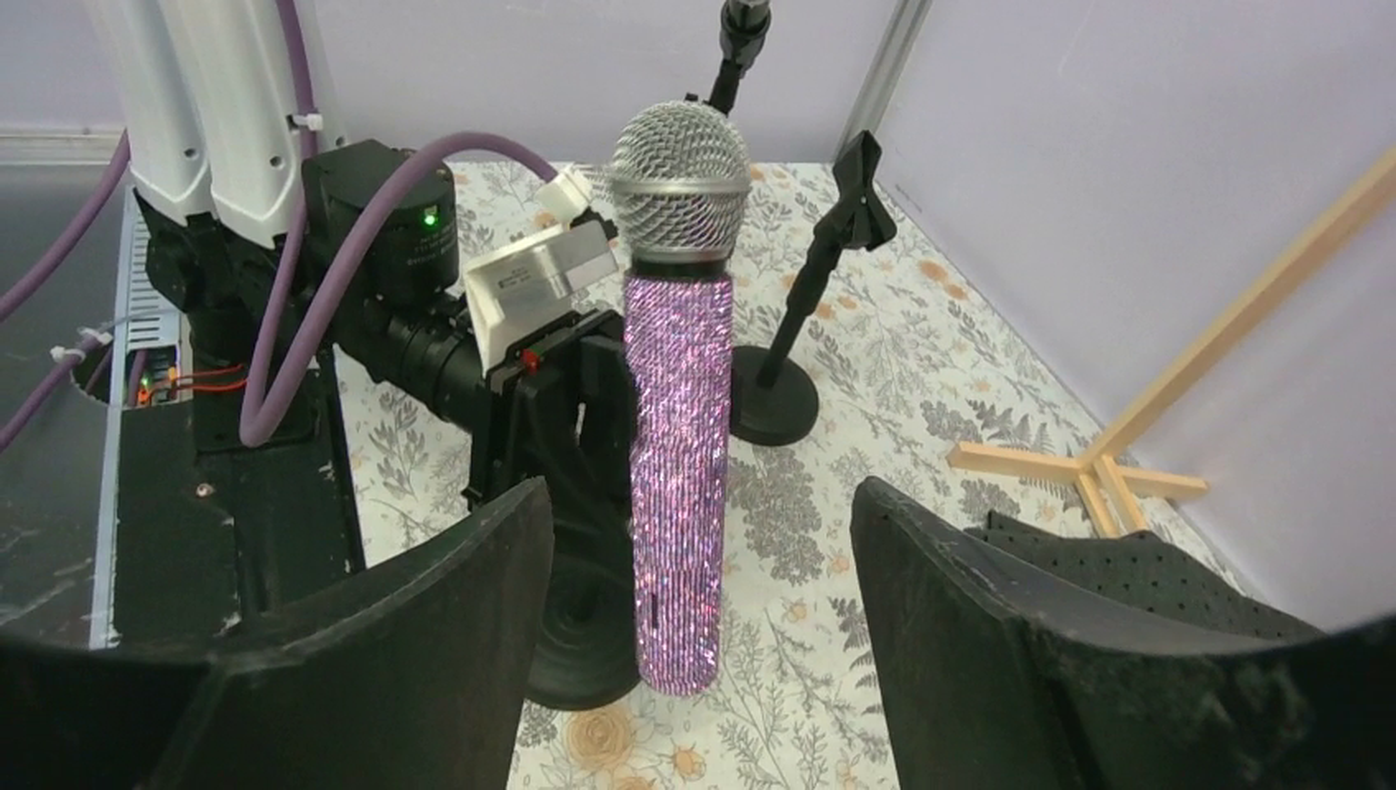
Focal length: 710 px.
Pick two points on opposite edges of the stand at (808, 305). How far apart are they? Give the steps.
Actual span ≈ 25.4 cm
Endpoints: (751, 442), (878, 143)
Span in the image = √((878 - 751)² + (442 - 143)²) = 325 px
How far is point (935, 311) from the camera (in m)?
0.813
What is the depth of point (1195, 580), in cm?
54.9
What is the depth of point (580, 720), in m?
0.421
